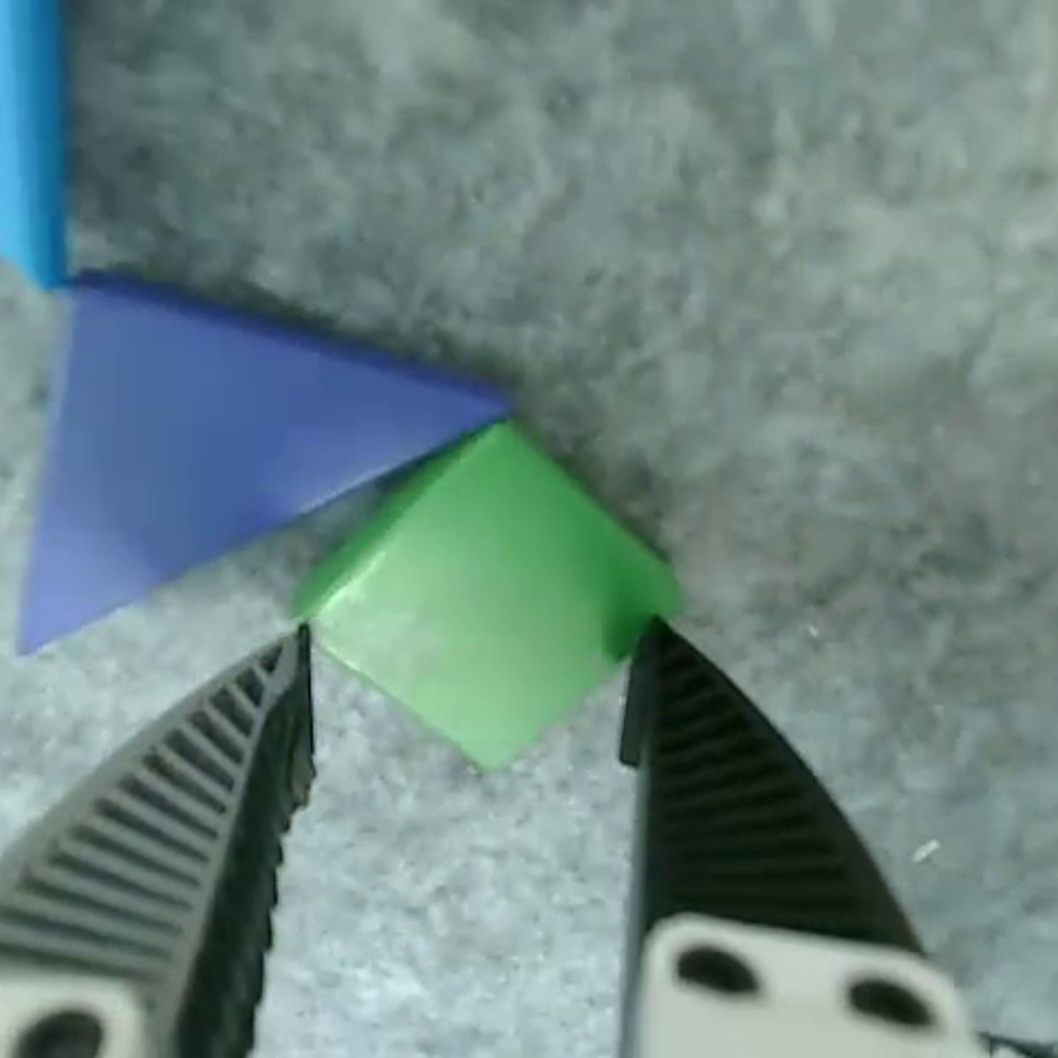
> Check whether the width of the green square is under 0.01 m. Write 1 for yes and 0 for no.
0
